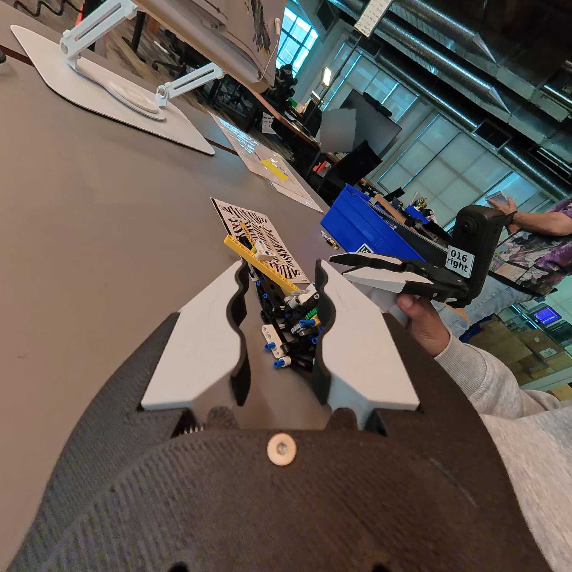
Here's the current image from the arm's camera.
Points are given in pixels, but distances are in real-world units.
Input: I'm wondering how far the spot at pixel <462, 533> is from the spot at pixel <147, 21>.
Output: Approx. 7031 millimetres
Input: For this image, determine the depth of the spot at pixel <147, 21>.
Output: Approx. 4397 millimetres
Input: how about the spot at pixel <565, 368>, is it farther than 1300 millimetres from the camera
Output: Yep
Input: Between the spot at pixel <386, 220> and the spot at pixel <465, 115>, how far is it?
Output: Approx. 6511 millimetres
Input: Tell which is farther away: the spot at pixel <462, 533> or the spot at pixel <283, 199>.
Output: The spot at pixel <283, 199>
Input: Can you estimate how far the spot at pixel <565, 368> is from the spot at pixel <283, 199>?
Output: Approx. 4307 millimetres
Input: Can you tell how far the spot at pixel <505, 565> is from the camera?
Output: Approx. 37 millimetres
